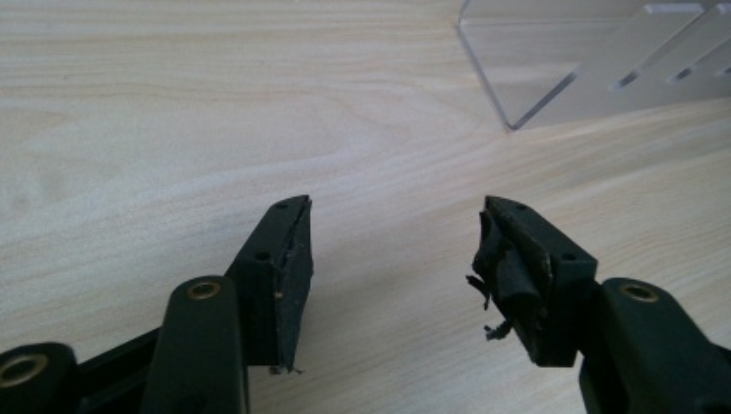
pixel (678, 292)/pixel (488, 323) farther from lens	pixel (678, 292)
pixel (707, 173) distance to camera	8 inches
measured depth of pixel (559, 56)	8 inches
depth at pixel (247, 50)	6 inches
